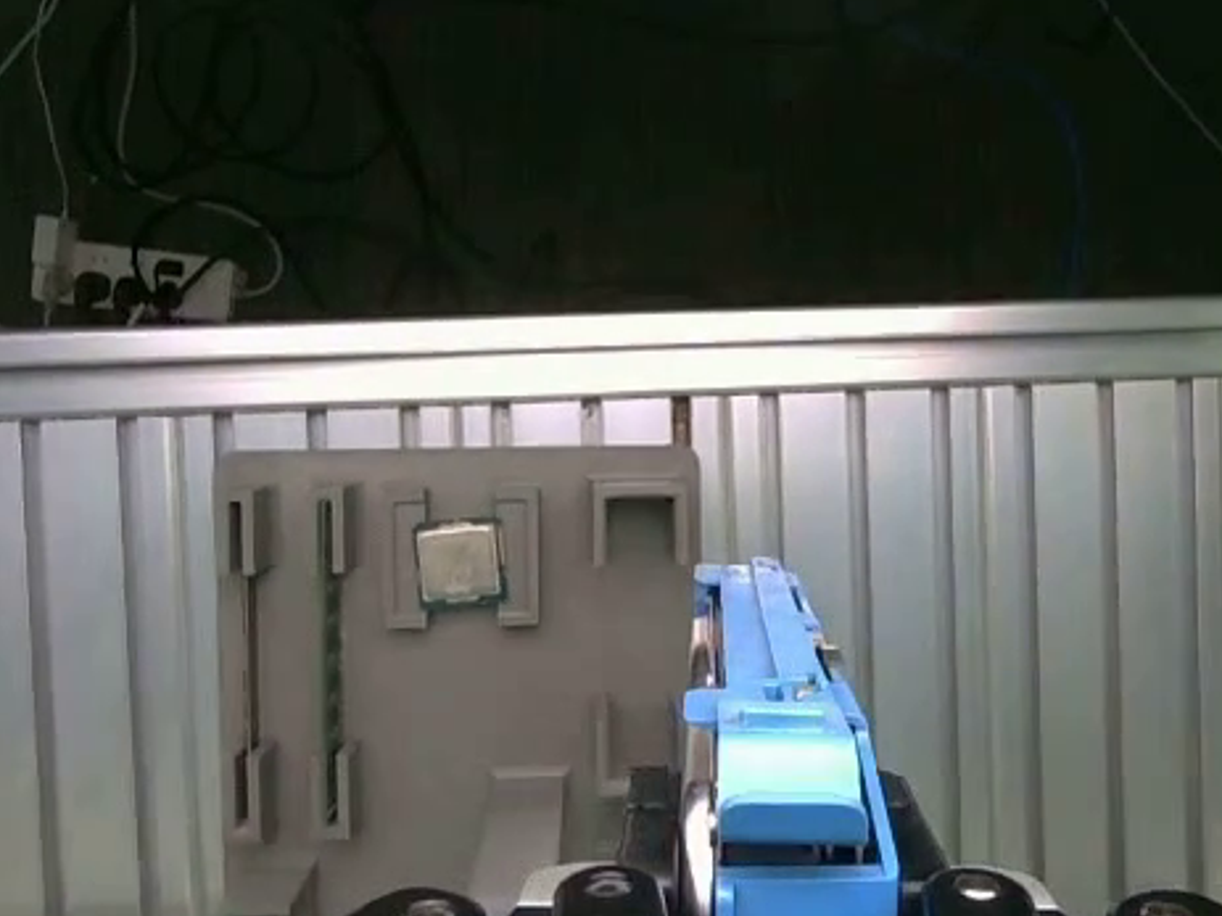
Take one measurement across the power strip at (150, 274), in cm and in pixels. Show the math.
Actual size ≈ 22.9 cm
Edge pixels: (32, 257), (238, 288)
Apparent size = √((238 - 32)² + (288 - 257)²) = 208 px
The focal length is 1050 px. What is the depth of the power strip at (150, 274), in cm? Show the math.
Distance = focal length × actual size / apparent size = 1050 × 22.9 / 208 = 115.6 cm
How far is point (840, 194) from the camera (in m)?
1.33
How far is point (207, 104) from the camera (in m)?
1.25
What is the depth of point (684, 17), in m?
1.30
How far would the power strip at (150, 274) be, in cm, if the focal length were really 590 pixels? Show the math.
Distance = focal length × actual size / apparent size = 590 × 22.9 / 208 = 65.0 cm
